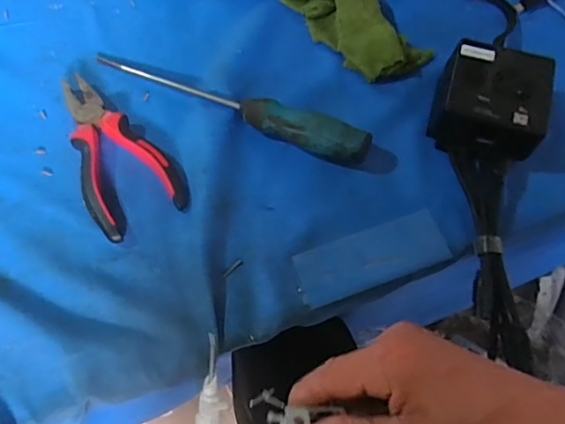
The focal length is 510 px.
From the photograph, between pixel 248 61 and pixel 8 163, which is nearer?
pixel 8 163

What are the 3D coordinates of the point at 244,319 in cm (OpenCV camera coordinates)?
(-2.7, 7.5, 35.9)

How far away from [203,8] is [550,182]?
33.6 centimetres

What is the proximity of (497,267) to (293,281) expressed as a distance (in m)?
0.142

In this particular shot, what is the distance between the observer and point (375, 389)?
26.3 cm

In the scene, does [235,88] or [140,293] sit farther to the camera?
[235,88]

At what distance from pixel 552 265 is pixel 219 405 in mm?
835

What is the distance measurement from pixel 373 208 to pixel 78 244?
0.745 ft

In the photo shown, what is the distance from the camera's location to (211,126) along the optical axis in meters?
0.419

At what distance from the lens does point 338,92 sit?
0.446 metres

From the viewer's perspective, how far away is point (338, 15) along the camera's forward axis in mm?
469

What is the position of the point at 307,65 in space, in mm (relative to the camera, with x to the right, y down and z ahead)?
(21, -129, 452)

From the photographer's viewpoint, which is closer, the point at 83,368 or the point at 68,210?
the point at 83,368

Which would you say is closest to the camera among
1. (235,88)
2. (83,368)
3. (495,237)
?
(83,368)

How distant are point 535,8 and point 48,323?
505 millimetres

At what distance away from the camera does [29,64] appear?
44.1 centimetres

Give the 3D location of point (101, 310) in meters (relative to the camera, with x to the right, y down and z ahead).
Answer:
(-0.128, 0.070, 0.350)

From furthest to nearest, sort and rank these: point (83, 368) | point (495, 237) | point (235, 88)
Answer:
point (235, 88), point (495, 237), point (83, 368)

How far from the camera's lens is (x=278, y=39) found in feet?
1.510

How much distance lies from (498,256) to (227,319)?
0.639 feet

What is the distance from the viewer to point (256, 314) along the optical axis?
36.2 cm

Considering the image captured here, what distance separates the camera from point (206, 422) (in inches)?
10.95

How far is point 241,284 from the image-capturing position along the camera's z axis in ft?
1.215
